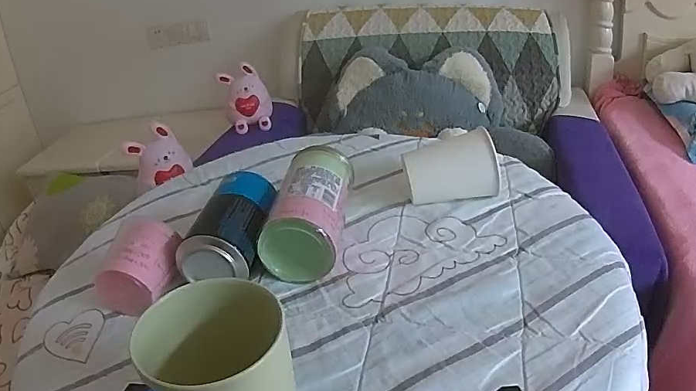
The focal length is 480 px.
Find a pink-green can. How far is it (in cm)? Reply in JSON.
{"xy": [301, 234], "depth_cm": 37.4}
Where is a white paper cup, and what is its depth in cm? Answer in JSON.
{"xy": [456, 168], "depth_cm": 43.3}
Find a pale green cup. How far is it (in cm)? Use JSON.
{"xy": [212, 349], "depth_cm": 26.9}
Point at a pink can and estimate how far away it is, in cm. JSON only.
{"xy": [138, 269], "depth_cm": 37.0}
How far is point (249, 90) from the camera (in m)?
1.05
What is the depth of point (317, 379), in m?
0.32
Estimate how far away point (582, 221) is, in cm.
41.3
